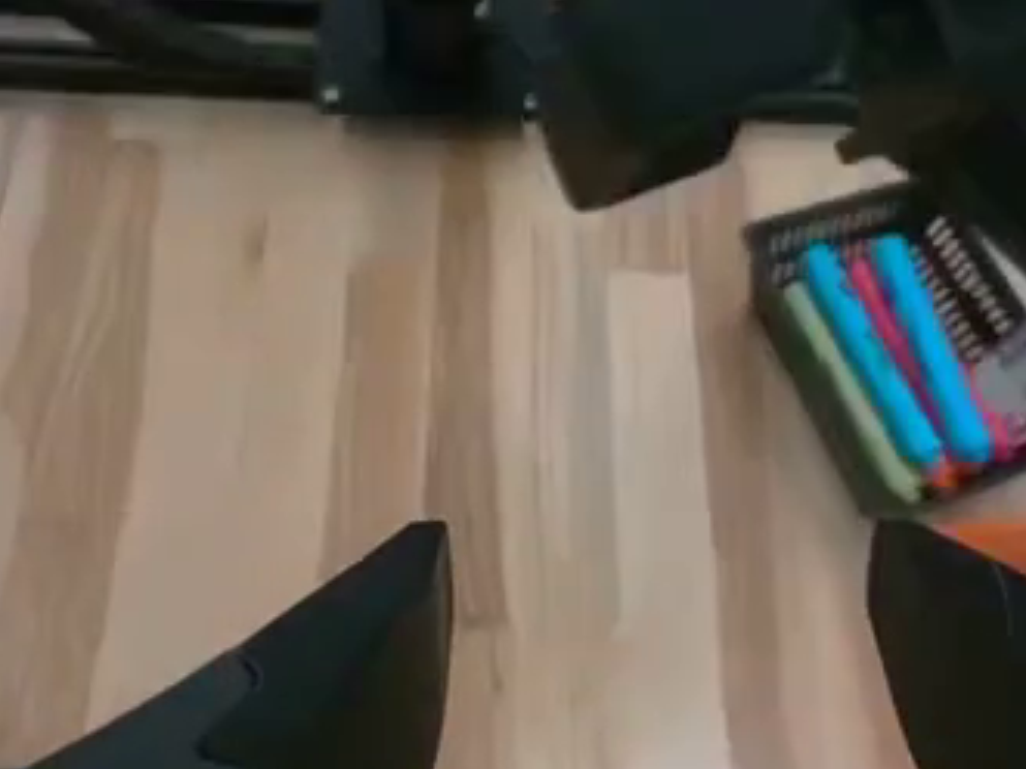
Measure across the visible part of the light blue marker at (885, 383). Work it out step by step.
Physical size ≈ 12.4 cm
Opposite edges: (810, 250), (934, 471)
Size in the image = √((934 - 810)² + (471 - 250)²) = 253 px
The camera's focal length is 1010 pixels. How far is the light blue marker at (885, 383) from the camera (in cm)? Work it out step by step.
Depth = focal length · physical size / size in the image = 1010 · 12.4 / 253 = 49.5 cm
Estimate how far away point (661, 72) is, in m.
0.146
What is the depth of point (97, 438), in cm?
46.0
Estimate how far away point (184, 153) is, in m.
0.536
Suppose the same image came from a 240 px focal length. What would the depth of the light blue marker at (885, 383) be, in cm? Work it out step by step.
Depth = focal length · physical size / size in the image = 240 · 12.4 / 253 = 11.8 cm
